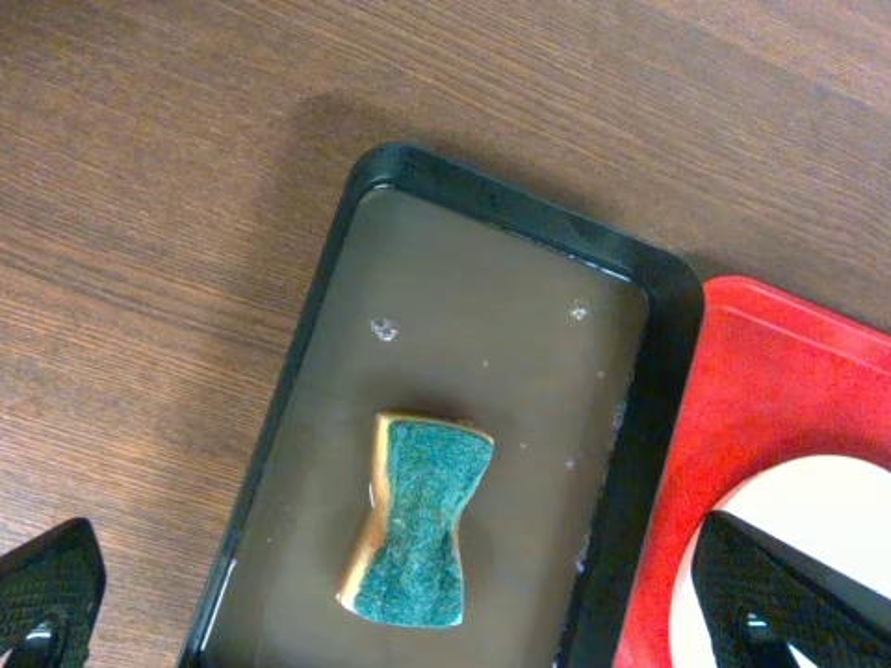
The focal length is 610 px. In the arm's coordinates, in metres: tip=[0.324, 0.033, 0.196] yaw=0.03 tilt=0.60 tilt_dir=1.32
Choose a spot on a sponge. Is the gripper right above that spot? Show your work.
Sponge: at (431, 453)
Spot straight below the gripper: (322, 451)
Offset right in the image ~ 0.050 m
Offset up in the image ~ 0.000 m
Image right, in the arm's axes = (cos(yaw), sin(yaw)) = (cos(0.03), sin(0.03)) = (1.000, 0.030)
Image up, in the arm's axes = (-sin(yaw), cos(yaw)) = (-0.030, 1.000)
Move = offset right * image right + offset up * image up = 0.050 * (1.000, 0.030) + 0.000 * (-0.030, 1.000) = (0.050, 0.002) m
Target = tip + move = (0.324, 0.033) + (0.050, 0.002) = (0.374, 0.035) m
Length of the move = sqrt(0.050**2 + 0.002**2) = 0.050 m
Lined up (within 0.02 m)? 0.050 >= 0.02, so no
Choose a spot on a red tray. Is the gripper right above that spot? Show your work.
Red tray: at (812, 386)
Spot straight below the gripper: (322, 451)
Offset right in the image ~ 0.284 m
Offset up in the image ~ 0.036 m
Image right, in the arm's axes = (cos(yaw), sin(yaw)) = (cos(0.03), sin(0.03)) = (1.000, 0.030)
Image up, in the arm's axes = (-sin(yaw), cos(yaw)) = (-0.030, 1.000)
Move = offset right * image right + offset up * image up = 0.284 * (1.000, 0.030) + 0.036 * (-0.030, 1.000) = (0.283, 0.045) m
Target = tip + move = (0.324, 0.033) + (0.283, 0.045) = (0.607, 0.078) m
Length of the move = sqrt(0.283**2 + 0.045**2) = 0.287 m
Lined up (within 0.02 m)? 0.287 >= 0.02, so no
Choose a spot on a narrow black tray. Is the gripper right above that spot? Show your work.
Narrow black tray: at (403, 167)
Spot straight below the gripper: (322, 451)
Offset right in the image ~ 0.034 m
Offset up in the image ~ 0.140 m
Image right, in the arm's axes = (cos(yaw), sin(yaw)) = (cos(0.03), sin(0.03)) = (1.000, 0.030)
Image up, in the arm's axes = (-sin(yaw), cos(yaw)) = (-0.030, 1.000)
Move = offset right * image right + offset up * image up = 0.034 * (1.000, 0.030) + 0.140 * (-0.030, 1.000) = (0.030, 0.141) m
Target = tip + move = (0.324, 0.033) + (0.030, 0.141) = (0.354, 0.174) m
Length of the move = sqrt(0.030**2 + 0.141**2) = 0.144 m
Lined up (within 0.02 m)? 0.144 >= 0.02, so no
